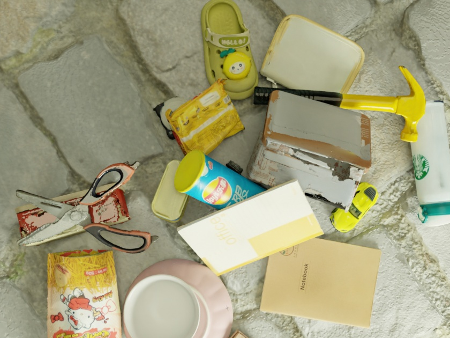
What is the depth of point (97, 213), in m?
0.771
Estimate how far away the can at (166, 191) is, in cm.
83.5
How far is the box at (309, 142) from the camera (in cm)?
81.7
